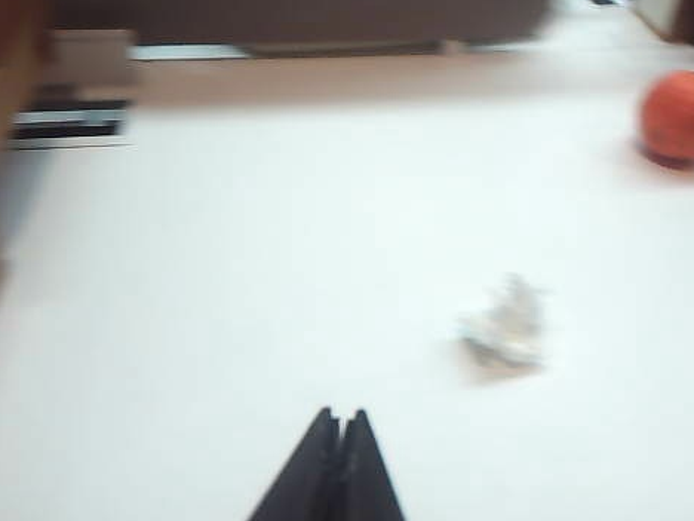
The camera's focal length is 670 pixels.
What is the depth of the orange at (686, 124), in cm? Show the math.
Actual size ≈ 7.2 cm
Endpoints: (686, 71), (686, 159)
Size in the image = 159 − 71 = 88 px
Depth = focal length × actual size ÷ size in the image = 670 × 7.2 ÷ 88 = 54.8 cm
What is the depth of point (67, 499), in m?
0.324
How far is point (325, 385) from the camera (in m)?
0.383
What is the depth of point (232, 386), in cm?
37.9
